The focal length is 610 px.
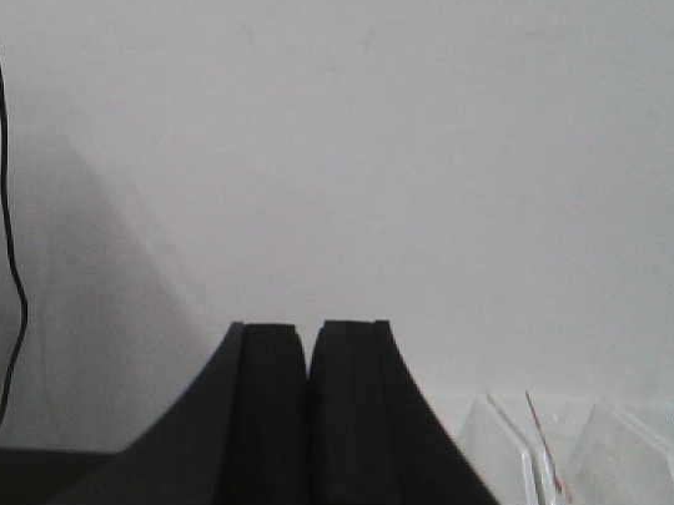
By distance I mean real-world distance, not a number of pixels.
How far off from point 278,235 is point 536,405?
0.426 metres

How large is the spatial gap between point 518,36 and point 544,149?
0.523ft

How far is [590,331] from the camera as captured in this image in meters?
0.890

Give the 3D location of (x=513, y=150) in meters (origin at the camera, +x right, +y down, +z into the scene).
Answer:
(0.245, -0.143, 0.863)

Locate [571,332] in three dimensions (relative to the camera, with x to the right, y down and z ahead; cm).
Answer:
(32.4, 11.0, 88.9)

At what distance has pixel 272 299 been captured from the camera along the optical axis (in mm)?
863

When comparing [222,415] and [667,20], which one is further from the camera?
[667,20]

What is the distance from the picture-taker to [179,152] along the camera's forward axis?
2.755ft

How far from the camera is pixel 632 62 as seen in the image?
2.818 ft

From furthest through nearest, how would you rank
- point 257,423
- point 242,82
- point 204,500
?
point 242,82
point 257,423
point 204,500

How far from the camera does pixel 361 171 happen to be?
2.807 ft

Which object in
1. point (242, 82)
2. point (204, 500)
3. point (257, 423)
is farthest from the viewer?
point (242, 82)

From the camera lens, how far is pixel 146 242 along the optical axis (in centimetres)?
84.5

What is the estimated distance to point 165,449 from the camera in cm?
7.8

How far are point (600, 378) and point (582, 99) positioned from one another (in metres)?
0.390

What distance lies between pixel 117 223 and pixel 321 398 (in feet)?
2.657

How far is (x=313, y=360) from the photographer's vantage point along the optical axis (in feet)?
0.333

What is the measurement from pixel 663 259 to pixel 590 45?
31.4cm

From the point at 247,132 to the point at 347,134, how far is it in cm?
13.9

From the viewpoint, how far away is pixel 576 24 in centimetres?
85.0

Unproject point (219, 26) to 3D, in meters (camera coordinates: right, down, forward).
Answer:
(-0.162, -0.311, 0.828)

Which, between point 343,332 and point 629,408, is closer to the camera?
point 343,332

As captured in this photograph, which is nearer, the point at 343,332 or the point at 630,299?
the point at 343,332
